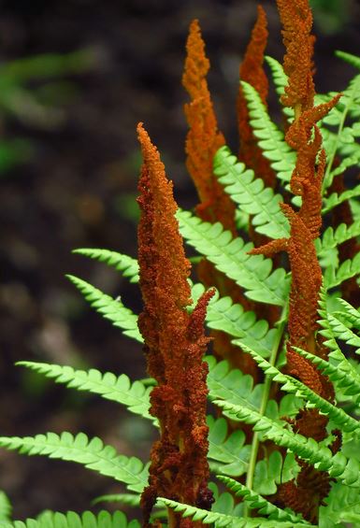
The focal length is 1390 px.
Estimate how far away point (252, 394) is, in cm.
75.0
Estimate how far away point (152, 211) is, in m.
0.639
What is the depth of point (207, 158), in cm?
78.6
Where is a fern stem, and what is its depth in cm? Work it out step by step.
Pixel: (265, 403)
Edge pixels: (244, 517), (285, 306)
Span in pixels = √((285 − 244)² + (517 − 306)²) = 215 px
Physical span ≈ 11.7 cm
Depth = focal length × physical span ÷ span in pixels = 1390 × 11.7 ÷ 215 = 75.6 cm
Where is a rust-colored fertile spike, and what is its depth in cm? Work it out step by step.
Pixel: (171, 345)
Edge pixels: (140, 123), (185, 524)
Span in pixels = √((185 − 140)² + (524 − 123)²) = 404 px
Physical span ≈ 18.3 cm
Depth = focal length × physical span ÷ span in pixels = 1390 × 18.3 ÷ 404 = 63.0 cm
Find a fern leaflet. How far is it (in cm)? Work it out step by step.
Pixel: (225, 518)
Edge pixels: (158, 499), (308, 527)
Span in pixels = √((308 − 158)² + (527 − 499)²) = 153 px
Physical span ≈ 6.7 cm
Depth = focal length × physical span ÷ span in pixels = 1390 × 6.7 ÷ 153 = 60.9 cm
